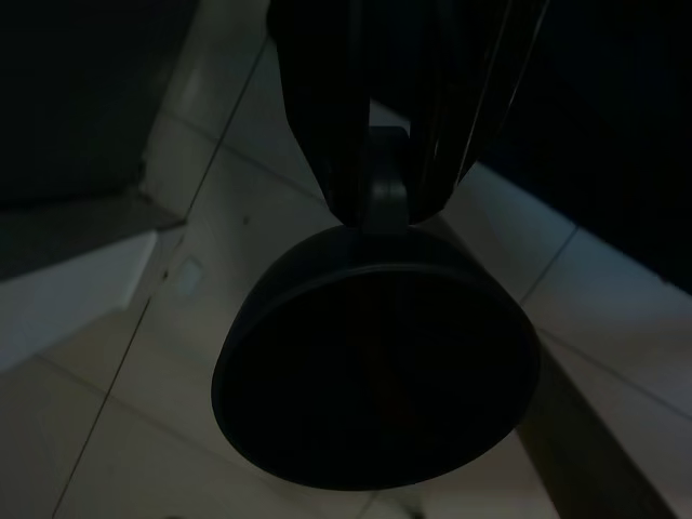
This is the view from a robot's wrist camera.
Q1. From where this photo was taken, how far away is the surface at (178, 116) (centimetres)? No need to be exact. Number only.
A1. 66

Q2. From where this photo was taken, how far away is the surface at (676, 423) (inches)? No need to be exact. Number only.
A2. 33

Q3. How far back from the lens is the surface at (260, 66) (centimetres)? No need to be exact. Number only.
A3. 62

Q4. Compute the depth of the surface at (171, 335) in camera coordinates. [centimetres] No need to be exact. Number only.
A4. 79

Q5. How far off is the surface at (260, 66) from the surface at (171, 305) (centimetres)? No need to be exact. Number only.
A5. 43

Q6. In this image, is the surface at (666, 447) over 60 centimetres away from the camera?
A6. Yes.

